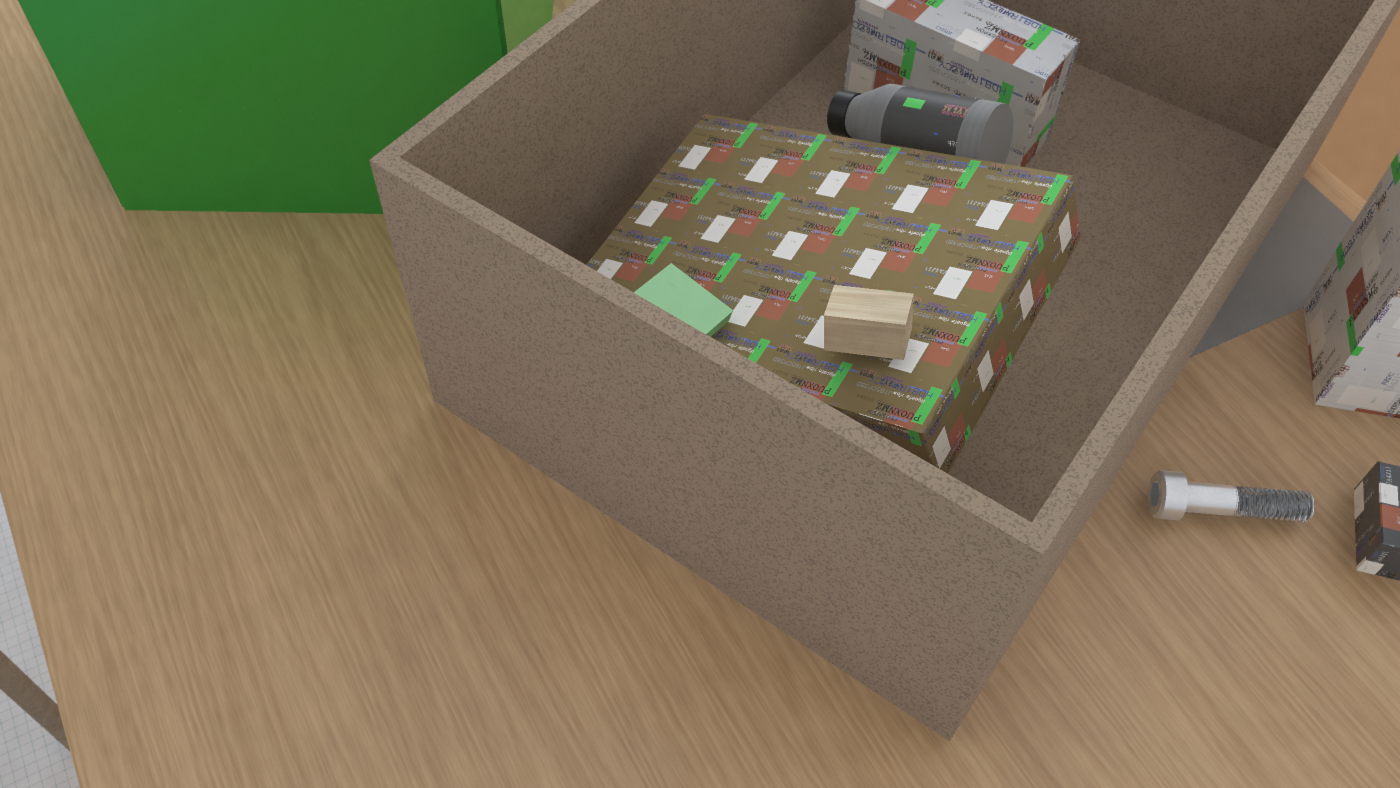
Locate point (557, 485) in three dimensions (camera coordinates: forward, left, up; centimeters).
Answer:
(79.7, 9.2, -5.9)

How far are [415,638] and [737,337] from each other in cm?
26.2

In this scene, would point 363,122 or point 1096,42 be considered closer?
point 363,122

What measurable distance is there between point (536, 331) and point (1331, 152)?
43.40 inches

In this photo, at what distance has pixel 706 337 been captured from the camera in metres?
0.590

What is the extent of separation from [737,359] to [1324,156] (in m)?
1.101

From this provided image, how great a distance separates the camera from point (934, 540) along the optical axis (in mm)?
568

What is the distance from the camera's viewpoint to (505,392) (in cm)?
75.3

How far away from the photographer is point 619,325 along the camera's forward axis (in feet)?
2.010

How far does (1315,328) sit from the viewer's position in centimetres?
86.7

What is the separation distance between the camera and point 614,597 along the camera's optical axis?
750 millimetres

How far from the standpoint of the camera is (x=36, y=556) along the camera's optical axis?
2.492 feet

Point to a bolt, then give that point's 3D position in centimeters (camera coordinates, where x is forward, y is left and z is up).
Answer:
(1224, 499), at (77.2, -33.0, -6.6)

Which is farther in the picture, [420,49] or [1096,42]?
[1096,42]

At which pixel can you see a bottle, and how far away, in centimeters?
(924, 121), 76.3 centimeters

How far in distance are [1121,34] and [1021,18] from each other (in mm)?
129

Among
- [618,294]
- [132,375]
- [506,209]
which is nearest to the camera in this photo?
[618,294]

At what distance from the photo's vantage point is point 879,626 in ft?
2.160

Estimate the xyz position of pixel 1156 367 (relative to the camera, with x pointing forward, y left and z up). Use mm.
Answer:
(584, -217, 13)
